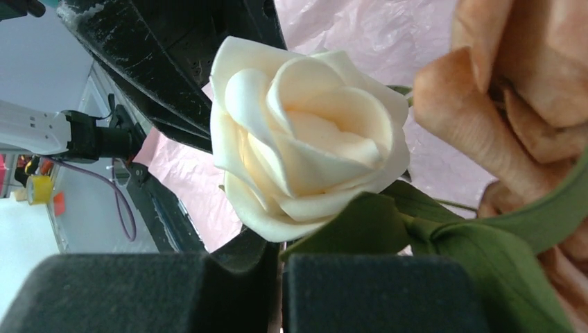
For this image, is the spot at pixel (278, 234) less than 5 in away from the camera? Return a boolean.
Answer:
True
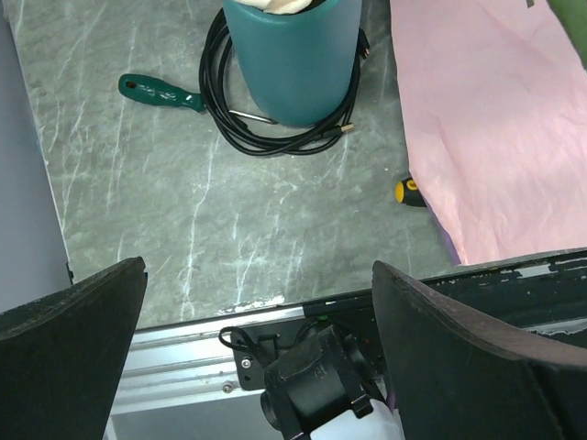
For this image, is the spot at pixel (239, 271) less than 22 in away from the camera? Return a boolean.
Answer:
True
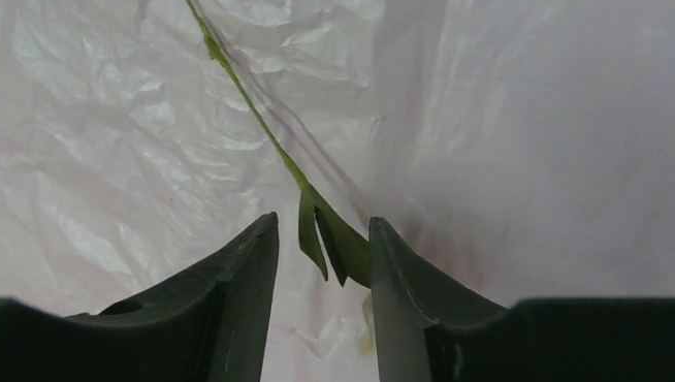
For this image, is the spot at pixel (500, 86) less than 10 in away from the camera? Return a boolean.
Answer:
True
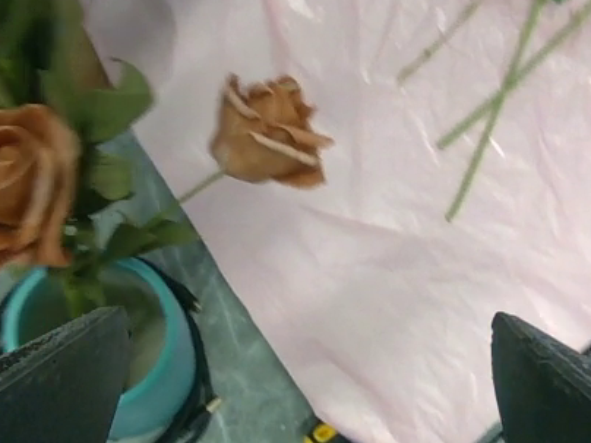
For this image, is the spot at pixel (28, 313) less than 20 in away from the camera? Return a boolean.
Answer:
True
